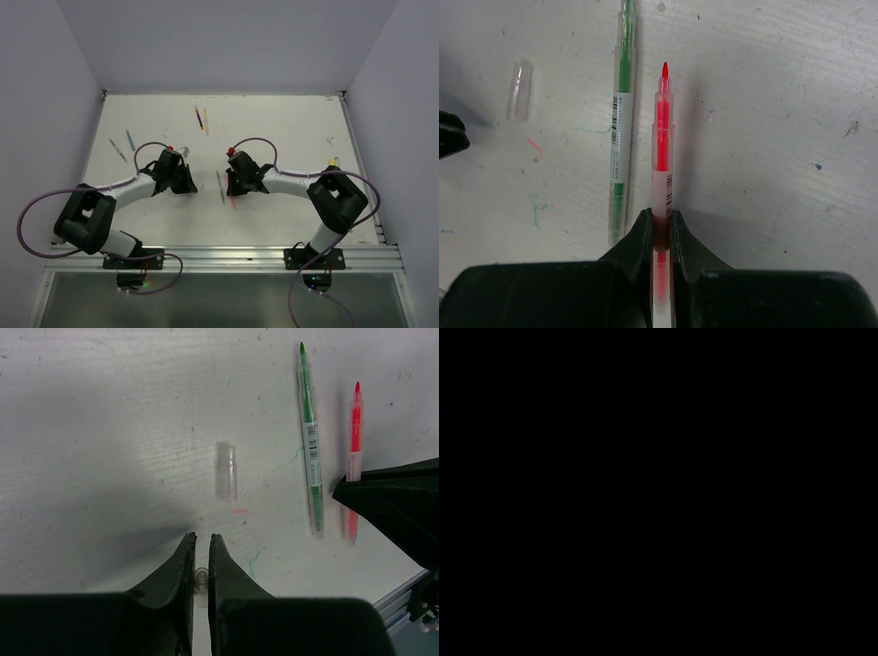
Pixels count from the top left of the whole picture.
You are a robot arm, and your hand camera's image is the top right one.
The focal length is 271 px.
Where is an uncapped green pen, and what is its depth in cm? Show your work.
Pixel: (620, 136)
Edges: (611, 122), (632, 123)
Apparent size = √((632 - 611)² + (123 - 122)²) = 21 px
Actual size ≈ 1.0 cm
Distance = focal length · actual size / apparent size = 271 · 1.0 / 21 = 12.9 cm
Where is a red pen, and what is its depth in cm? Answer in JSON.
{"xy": [663, 146], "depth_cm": 11.9}
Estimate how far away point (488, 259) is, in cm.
22.2
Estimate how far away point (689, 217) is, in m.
0.15
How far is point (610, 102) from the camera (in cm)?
14.1
